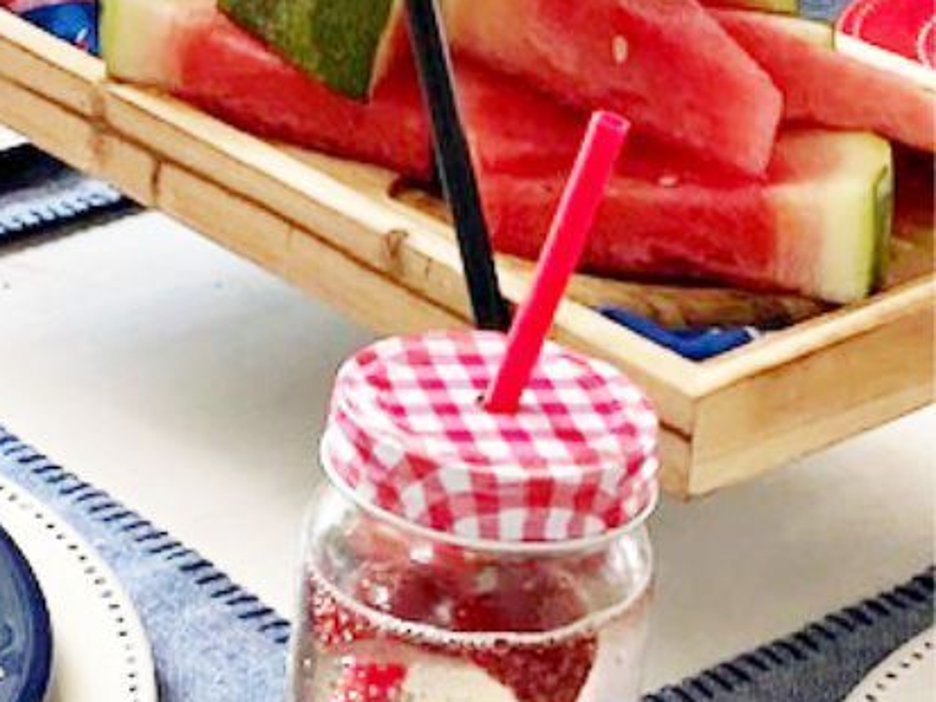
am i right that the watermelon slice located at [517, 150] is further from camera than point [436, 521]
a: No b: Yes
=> b
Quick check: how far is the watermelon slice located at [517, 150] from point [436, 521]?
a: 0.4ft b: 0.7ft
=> b
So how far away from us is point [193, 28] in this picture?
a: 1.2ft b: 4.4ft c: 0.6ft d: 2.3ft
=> b
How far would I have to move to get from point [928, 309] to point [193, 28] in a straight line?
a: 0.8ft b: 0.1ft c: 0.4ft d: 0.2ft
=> a
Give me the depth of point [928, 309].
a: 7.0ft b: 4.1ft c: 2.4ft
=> b
